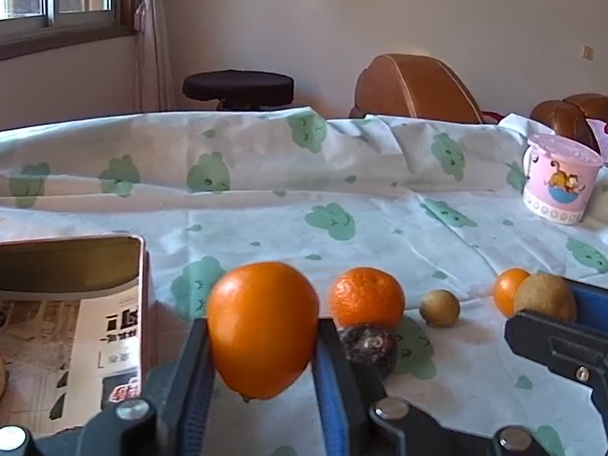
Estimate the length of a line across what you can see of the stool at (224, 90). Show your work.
True size ≈ 58.0 cm
Endpoints: (182, 90), (293, 90)
Size in the image = 293 - 182 = 111 px
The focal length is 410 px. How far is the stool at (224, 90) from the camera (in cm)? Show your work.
Distance from the camera = focal length · true size / size in the image = 410 · 58.0 / 111 = 214.2 cm
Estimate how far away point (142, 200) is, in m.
0.374
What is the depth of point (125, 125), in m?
0.424
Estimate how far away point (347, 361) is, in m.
0.096
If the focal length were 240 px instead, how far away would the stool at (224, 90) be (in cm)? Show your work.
Distance from the camera = focal length · true size / size in the image = 240 · 58.0 / 111 = 125.4 cm
